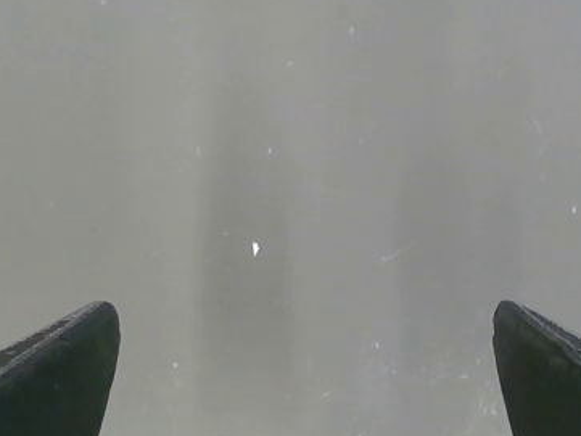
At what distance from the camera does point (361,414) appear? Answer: Roughly 31.0 cm from the viewpoint.
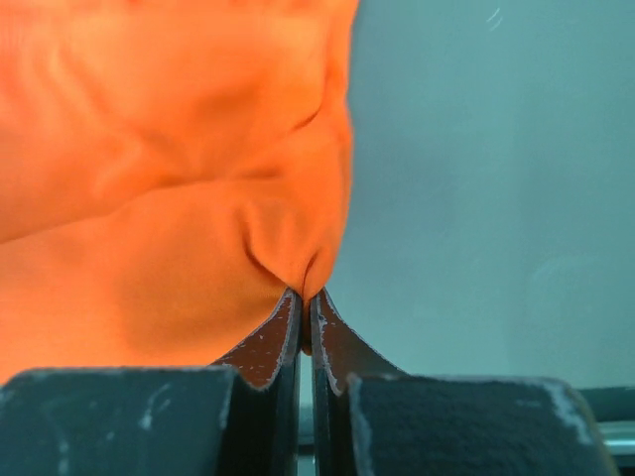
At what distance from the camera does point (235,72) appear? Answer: Roughly 20.7 cm from the viewpoint.
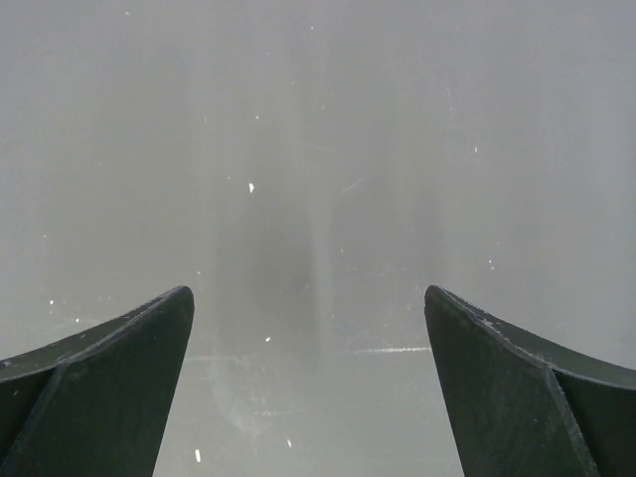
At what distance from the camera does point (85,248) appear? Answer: Roughly 26.6 cm from the viewpoint.
